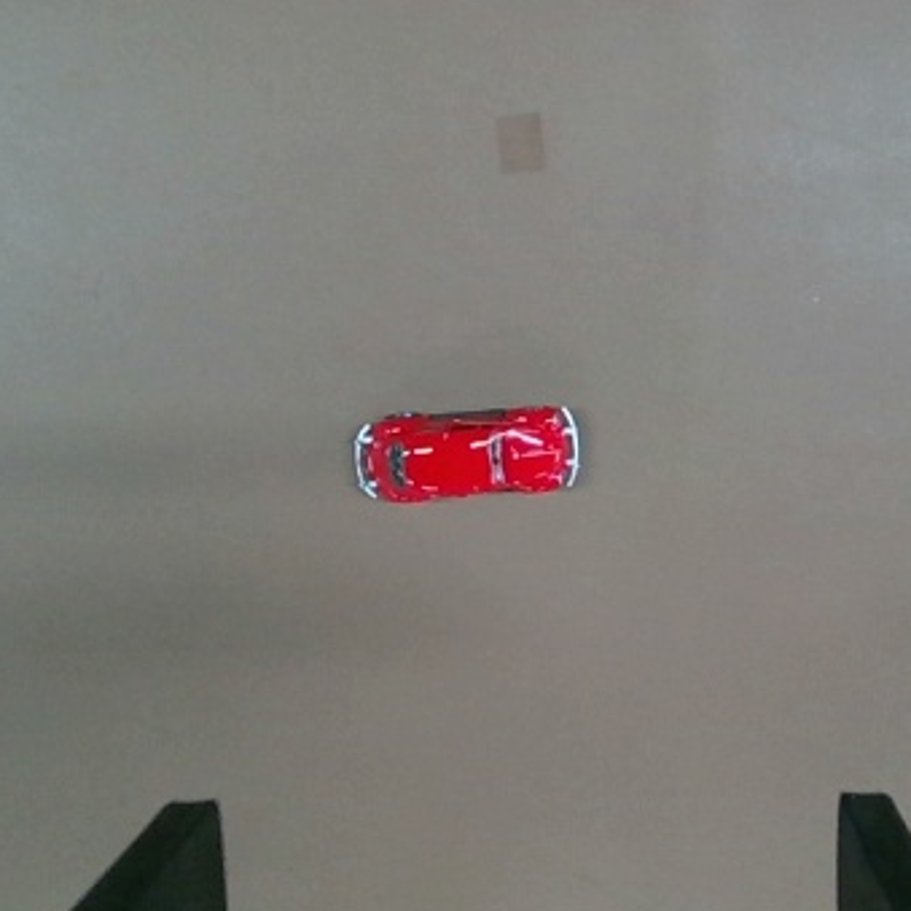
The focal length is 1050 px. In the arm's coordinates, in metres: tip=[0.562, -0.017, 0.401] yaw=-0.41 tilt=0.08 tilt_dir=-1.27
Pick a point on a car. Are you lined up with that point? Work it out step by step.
Car: at (506, 450)
Where the gripper would land: (542, 432)
Offset right in the image ~ -0.020 m
Offset up in the image ~ -0.007 m
Image right, in the arm's axes = (cos(yaw), sin(yaw)) = (cos(-0.41), sin(-0.41)) = (0.917, -0.399)
Image up, in the arm's axes = (-sin(yaw), cos(yaw)) = (0.399, 0.917)
Move = offset right * image right + offset up * image up = -0.020 * (0.917, -0.399) + (-0.007) * (0.399, 0.917) = (-0.021, 0.002) m
Goal = tip + move = (0.562, -0.017) + (-0.021, 0.002) = (0.541, -0.015) m
Length of the move = sqrt((-0.021)**2 + 0.002**2) = 0.021 m
Lined up (within 0.02 m)? 0.021 >= 0.02, so no
